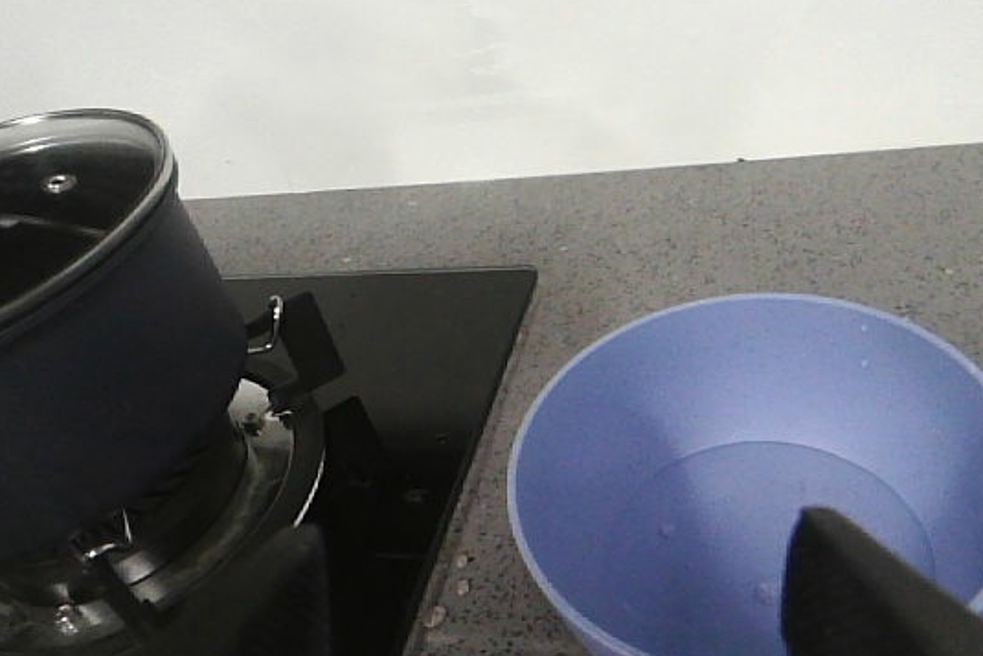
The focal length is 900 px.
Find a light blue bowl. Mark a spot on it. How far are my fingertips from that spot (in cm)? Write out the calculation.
Where the fingertips would meet: at (565, 581), depth ≈ 11.7 cm
Light blue bowl: at (673, 452), depth ≈ 33.9 cm
Forward = object depth - fingertip depth = 33.9 - 11.7 = 22.2 cm
Right of the fingertips ≈ 4.2 cm
Down from the fingertips ≈ 1.2 cm
Distance = √(forward² + right² + down²) = √(22.2² + 4.2² + 1.2²) = 22.6 cm
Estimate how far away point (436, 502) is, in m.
0.365
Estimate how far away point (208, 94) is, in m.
0.577
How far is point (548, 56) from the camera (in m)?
0.518
